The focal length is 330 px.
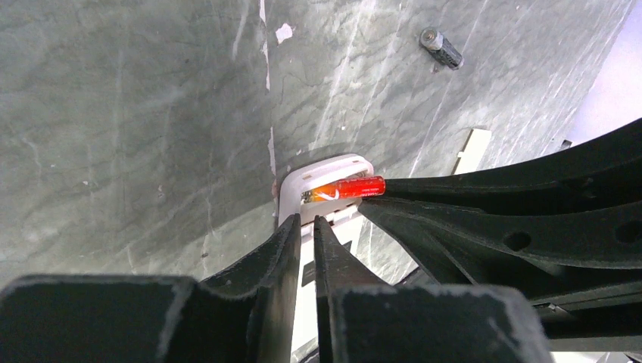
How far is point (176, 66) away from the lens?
10.3 centimetres

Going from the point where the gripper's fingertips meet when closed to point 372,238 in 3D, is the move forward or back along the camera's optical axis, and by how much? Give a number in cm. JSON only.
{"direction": "forward", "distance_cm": 10.2}

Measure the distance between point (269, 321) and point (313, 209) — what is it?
101 mm

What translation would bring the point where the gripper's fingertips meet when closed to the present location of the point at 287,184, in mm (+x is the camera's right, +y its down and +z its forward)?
(-9, -17, 3)

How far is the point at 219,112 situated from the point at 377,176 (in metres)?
0.089

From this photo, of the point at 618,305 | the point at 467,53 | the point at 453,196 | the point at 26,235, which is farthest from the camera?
the point at 467,53

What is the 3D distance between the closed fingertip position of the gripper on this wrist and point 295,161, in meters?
0.030

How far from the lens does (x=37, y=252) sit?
0.102 m

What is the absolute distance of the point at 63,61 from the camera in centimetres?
8.5

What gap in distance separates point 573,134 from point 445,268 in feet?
2.030

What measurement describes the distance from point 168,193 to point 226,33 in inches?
2.41

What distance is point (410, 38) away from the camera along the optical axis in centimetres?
17.1

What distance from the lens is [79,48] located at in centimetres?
8.6

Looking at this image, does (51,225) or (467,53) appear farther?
(467,53)

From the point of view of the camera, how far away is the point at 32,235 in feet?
0.325

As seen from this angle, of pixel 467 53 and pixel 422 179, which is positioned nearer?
pixel 422 179

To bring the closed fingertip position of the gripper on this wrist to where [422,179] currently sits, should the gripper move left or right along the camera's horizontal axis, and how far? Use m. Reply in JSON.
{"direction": "right", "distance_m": 0.059}

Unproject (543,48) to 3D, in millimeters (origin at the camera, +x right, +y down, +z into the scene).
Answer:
(208, -126, 301)

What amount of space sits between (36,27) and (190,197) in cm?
6.9

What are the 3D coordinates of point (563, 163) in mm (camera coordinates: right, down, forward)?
(100, -8, 132)

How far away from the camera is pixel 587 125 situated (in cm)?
59.0

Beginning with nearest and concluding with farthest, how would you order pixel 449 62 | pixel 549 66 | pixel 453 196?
pixel 453 196, pixel 449 62, pixel 549 66

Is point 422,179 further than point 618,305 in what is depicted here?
Yes

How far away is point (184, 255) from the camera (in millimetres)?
141

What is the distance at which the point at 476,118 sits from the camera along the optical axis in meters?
0.275

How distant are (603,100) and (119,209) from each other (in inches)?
28.71

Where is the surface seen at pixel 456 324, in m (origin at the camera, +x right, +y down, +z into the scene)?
(0.013, 0.013, 0.031)
